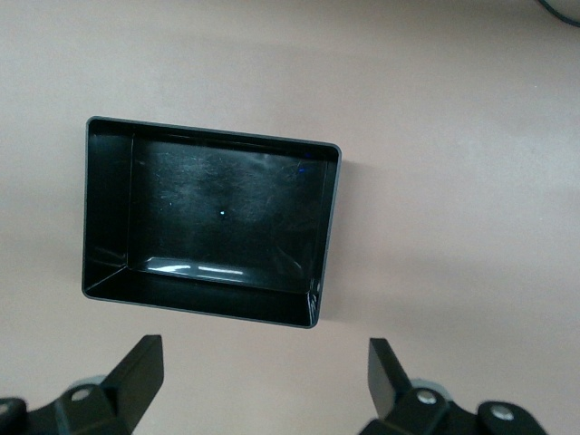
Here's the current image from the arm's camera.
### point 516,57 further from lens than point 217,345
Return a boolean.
False

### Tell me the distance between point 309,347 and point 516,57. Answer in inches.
21.1 in.

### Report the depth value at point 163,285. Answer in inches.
21.0 in.

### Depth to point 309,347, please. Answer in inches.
22.7 in.

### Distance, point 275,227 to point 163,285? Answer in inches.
7.6 in.

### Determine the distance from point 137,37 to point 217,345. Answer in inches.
19.6 in.

